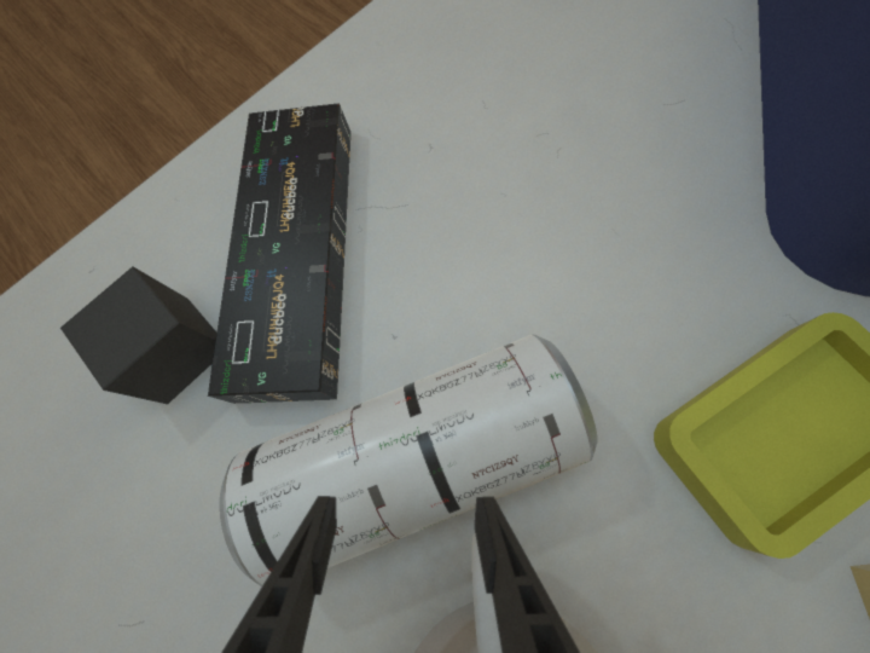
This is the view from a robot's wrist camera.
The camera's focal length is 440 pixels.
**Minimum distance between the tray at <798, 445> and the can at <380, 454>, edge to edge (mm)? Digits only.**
31

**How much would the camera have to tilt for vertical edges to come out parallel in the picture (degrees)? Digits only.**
70

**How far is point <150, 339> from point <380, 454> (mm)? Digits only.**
117

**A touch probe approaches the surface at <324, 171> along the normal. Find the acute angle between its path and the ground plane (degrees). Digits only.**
90

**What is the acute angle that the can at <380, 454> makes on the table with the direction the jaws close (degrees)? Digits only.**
21

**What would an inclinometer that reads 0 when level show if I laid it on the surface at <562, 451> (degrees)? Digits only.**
48

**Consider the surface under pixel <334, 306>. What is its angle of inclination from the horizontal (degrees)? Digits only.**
90

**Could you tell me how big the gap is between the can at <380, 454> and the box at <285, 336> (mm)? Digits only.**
14

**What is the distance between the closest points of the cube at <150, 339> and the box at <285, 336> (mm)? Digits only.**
6

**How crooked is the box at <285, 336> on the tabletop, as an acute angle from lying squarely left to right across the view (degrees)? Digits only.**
89

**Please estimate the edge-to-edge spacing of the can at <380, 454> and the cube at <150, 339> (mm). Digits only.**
60

